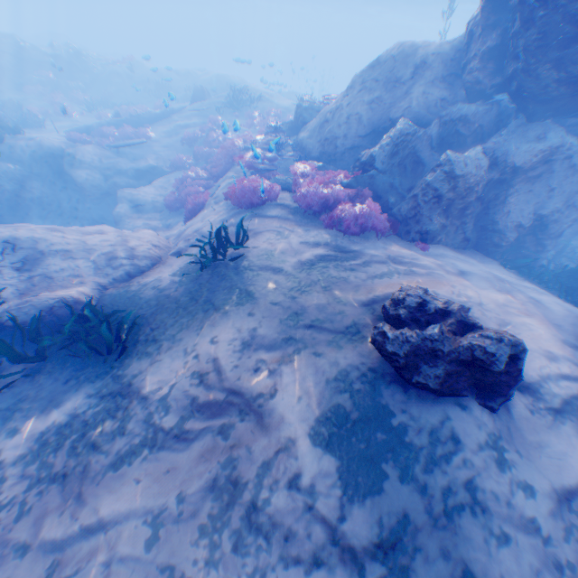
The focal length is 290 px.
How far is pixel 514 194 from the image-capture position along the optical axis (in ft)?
28.3

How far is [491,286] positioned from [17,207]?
21.1 meters

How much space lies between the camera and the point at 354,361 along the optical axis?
4414 millimetres

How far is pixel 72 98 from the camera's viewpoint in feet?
80.7

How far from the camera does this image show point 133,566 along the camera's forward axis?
342 cm

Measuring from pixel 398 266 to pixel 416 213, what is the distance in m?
2.59

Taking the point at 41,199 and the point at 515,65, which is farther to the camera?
the point at 41,199

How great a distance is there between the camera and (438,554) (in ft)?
10.8

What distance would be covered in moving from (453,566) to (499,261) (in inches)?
352

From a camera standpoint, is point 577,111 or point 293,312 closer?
point 293,312

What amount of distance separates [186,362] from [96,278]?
4.43 metres

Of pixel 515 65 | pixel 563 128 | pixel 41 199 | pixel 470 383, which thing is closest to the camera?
pixel 470 383

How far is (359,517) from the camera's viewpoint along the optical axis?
11.2 feet

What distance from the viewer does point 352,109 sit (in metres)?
10.9

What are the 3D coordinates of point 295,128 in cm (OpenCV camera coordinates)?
(35, -817, 1473)

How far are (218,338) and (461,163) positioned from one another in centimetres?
743

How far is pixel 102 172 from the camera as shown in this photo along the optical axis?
15.9 metres

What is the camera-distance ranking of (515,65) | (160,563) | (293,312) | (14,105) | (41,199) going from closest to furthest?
(160,563) < (293,312) < (515,65) < (41,199) < (14,105)

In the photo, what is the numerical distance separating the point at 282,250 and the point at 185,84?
31.5m

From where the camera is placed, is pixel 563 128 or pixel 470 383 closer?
pixel 470 383

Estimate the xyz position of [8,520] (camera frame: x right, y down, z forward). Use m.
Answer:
(-3.77, 3.12, 3.89)

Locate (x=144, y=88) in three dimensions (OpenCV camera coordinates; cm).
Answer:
(-1419, -1968, 2830)

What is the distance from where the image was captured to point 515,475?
3.74 metres
